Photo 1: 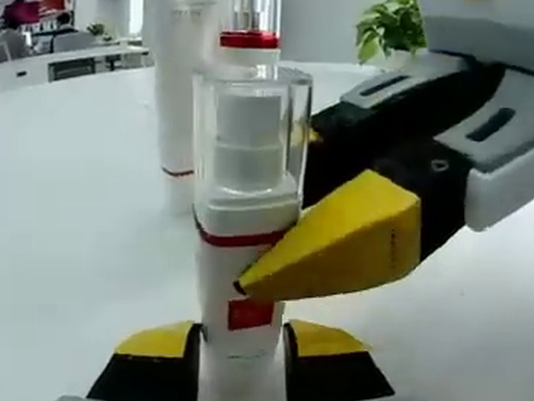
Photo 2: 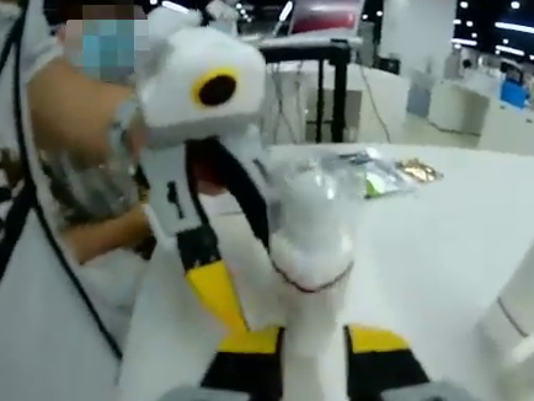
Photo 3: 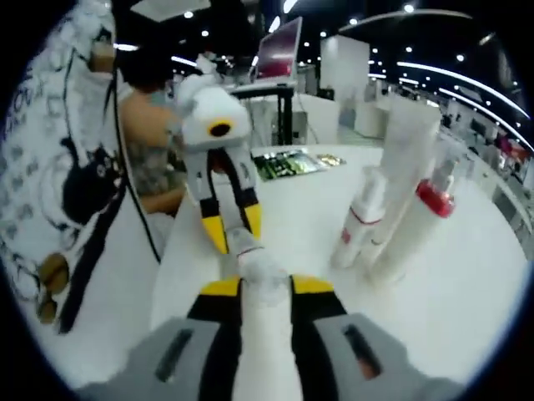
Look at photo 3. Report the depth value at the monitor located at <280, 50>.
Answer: 44.7 centimeters
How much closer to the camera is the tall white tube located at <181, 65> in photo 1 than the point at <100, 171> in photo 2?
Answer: 34.8 centimeters
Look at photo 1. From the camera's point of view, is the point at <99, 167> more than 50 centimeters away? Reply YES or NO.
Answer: NO
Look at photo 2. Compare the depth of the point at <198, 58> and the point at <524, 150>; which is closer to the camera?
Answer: the point at <198, 58>
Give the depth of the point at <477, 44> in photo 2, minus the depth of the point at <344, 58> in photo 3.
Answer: 41.5 centimeters
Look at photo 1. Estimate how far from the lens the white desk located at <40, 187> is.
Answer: 24.5 centimeters
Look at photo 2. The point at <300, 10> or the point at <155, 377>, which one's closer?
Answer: the point at <155, 377>
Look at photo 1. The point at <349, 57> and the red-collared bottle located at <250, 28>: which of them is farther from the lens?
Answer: the point at <349, 57>
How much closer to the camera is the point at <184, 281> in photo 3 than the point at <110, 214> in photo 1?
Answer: 4.9 centimeters
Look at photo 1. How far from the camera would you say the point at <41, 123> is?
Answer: 41.2 centimeters
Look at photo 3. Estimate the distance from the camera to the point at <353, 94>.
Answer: 300.1 centimeters
